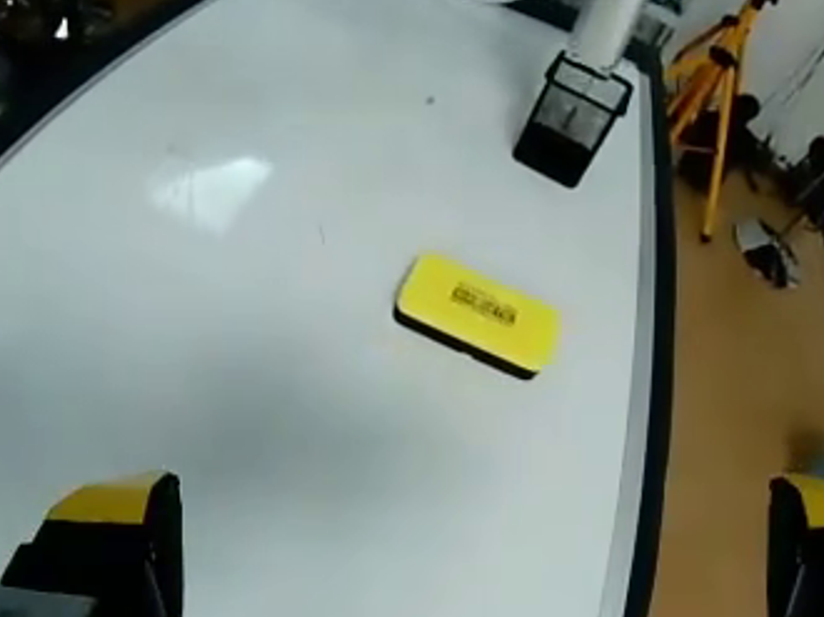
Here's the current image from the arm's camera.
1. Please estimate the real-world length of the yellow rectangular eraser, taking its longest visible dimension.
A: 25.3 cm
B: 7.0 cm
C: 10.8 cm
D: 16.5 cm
C
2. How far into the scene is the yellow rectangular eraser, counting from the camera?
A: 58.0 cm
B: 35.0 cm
B
